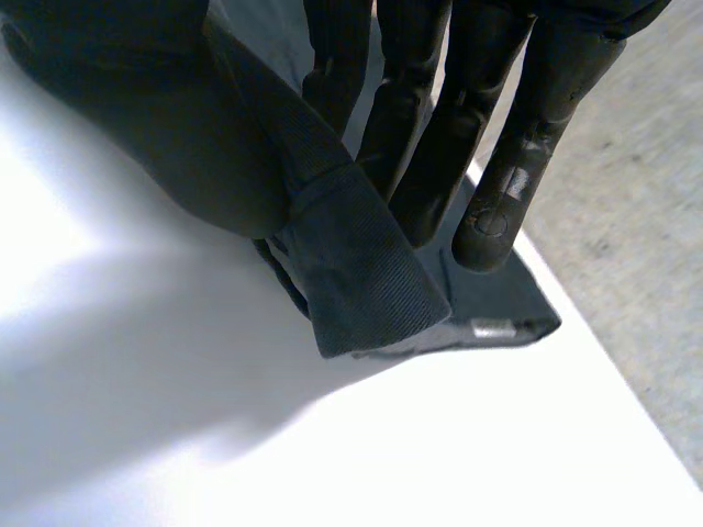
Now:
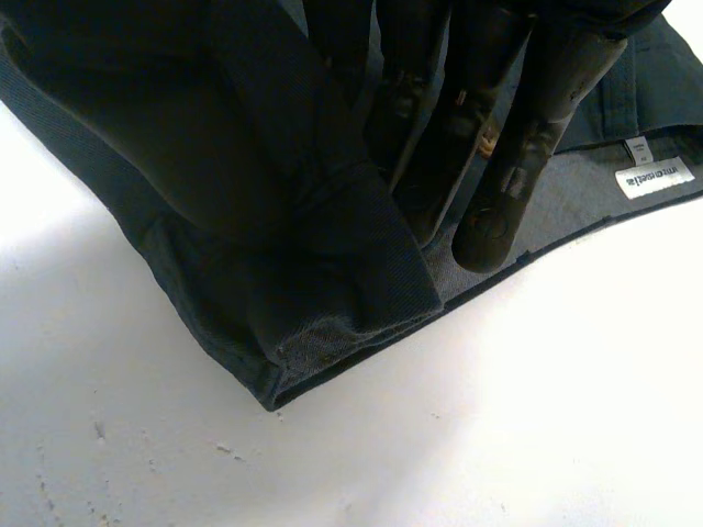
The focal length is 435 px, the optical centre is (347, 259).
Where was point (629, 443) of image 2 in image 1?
out of view
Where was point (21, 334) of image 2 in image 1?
out of view
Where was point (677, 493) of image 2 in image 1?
out of view
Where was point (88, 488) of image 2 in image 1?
out of view
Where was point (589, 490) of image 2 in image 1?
out of view
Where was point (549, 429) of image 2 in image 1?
out of view
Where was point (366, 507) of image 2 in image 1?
out of view
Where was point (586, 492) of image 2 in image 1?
out of view
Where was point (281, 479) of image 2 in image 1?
out of view
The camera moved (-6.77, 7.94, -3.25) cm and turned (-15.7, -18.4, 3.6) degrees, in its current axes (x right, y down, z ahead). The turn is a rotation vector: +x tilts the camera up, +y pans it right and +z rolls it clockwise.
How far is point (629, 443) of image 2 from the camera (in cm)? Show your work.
Match in image 1: out of view, so can't triangulate
Depth by eye ≈ 17.4 cm
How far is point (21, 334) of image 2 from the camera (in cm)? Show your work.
Match in image 1: out of view, so can't triangulate
Depth by eye ≈ 11.0 cm
